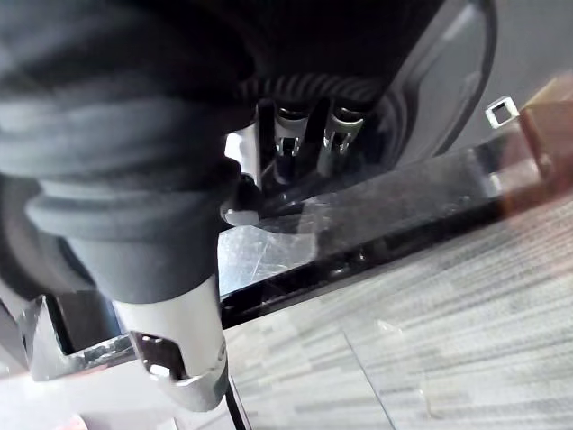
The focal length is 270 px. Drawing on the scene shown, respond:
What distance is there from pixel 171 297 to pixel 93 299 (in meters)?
0.14

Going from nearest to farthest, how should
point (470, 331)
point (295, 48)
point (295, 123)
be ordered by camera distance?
point (295, 48)
point (295, 123)
point (470, 331)

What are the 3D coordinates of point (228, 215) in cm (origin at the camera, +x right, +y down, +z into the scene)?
(-2.7, 0.0, 12.6)

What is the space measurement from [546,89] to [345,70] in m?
0.14

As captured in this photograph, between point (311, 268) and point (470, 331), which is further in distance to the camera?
point (470, 331)

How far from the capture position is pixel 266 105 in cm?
12.1

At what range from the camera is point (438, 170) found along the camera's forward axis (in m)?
0.15

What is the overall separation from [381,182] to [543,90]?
9.0cm

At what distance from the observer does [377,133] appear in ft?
0.47

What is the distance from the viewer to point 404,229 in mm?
136

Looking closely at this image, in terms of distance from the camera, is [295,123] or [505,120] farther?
[505,120]

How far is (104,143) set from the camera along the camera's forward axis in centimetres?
4.1

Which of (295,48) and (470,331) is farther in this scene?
(470,331)

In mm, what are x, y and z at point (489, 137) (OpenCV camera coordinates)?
(112, -43, 155)

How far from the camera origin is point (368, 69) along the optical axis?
69mm

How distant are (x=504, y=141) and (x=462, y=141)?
2.4 cm

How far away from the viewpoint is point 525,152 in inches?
6.19

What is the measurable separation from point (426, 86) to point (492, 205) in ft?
0.23

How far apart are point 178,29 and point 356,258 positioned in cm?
11.6

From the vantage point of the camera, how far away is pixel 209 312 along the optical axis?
6.7cm

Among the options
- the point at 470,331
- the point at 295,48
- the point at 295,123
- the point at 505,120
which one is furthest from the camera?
the point at 470,331

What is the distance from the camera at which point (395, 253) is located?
0.430ft

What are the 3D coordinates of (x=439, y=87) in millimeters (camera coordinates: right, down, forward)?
(70, -59, 130)
